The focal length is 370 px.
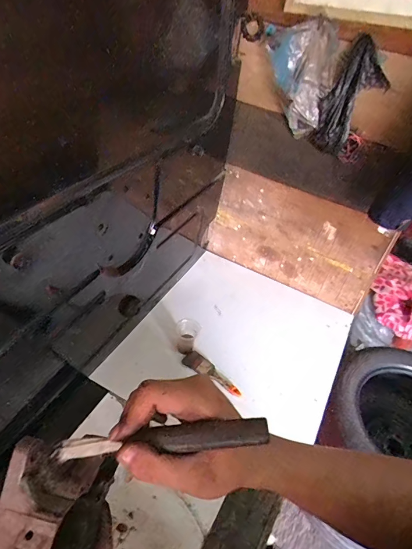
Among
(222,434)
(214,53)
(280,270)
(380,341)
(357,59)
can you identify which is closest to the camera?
(222,434)

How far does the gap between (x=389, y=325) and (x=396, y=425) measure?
673 mm

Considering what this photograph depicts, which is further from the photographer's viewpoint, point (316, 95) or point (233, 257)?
point (233, 257)

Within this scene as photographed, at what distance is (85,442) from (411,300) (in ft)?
6.104

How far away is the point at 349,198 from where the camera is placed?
3.423 ft

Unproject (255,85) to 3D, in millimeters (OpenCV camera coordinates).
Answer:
(126, -484, 937)

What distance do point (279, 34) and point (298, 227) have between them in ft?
1.641

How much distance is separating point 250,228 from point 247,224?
0.054ft

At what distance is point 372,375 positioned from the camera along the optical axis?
4.222 feet

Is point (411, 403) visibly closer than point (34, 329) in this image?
No

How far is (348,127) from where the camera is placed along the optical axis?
0.858 m

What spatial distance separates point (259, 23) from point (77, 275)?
72.7cm

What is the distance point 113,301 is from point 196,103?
61.5 centimetres

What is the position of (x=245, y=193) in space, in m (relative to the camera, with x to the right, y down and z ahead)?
(0.124, -0.251, 1.144)

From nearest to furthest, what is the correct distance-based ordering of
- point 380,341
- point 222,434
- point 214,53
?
1. point 222,434
2. point 214,53
3. point 380,341

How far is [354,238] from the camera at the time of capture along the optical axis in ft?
3.416

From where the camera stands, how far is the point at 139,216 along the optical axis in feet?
2.797

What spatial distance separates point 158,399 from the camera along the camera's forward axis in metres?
0.257

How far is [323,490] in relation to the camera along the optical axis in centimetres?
33.4

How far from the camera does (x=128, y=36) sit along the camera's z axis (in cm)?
101.9

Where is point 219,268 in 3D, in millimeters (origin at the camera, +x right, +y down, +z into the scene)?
(48, -19, 1293)

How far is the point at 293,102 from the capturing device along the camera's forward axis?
877mm
